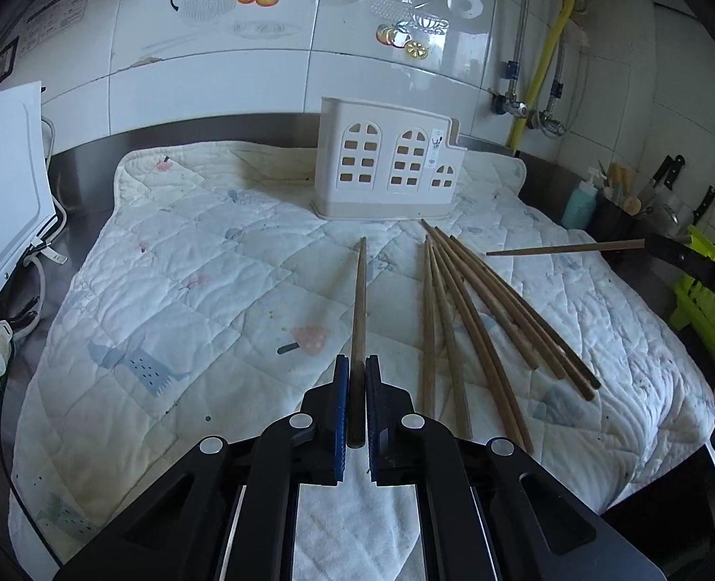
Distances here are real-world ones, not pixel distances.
<question>I'd like to know the distance between the point at column 303, row 358 and the point at column 453, row 310.</question>
<answer>Approx. 131 millimetres.</answer>
<question>Along the viewing direction, how far away is the point at column 598, row 281?</question>
<answer>Approx. 326 millimetres.</answer>
<question>Any idea how far the point at column 143, row 394 is from the point at column 598, row 281?</question>
<answer>Approx. 532 millimetres.</answer>
